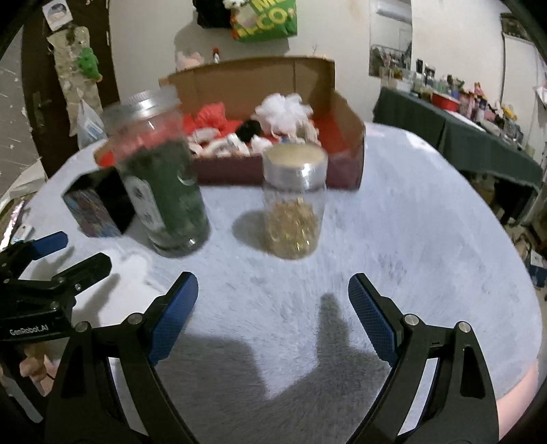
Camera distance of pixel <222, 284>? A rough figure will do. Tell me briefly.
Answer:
In camera coordinates, pixel <222, 284> has a depth of 14 centimeters.
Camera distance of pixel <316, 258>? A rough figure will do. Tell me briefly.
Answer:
In camera coordinates, pixel <316, 258> has a depth of 16 centimeters.
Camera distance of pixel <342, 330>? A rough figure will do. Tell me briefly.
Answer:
In camera coordinates, pixel <342, 330> has a depth of 11 centimeters.
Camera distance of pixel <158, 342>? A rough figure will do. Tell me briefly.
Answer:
In camera coordinates, pixel <158, 342> has a depth of 6 centimeters.
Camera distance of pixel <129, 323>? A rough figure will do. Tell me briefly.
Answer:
In camera coordinates, pixel <129, 323> has a depth of 6 centimeters.
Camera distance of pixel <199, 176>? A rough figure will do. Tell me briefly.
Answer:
In camera coordinates, pixel <199, 176> has a depth of 22 centimeters.
